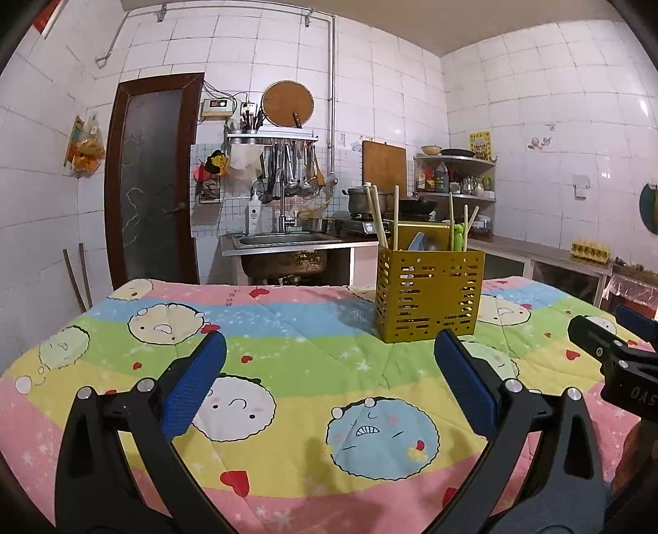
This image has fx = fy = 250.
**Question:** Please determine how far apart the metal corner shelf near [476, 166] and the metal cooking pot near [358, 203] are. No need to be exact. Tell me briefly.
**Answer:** Best guess: 1289 millimetres.

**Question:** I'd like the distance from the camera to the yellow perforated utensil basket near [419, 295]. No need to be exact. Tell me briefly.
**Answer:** Approximately 325 millimetres.

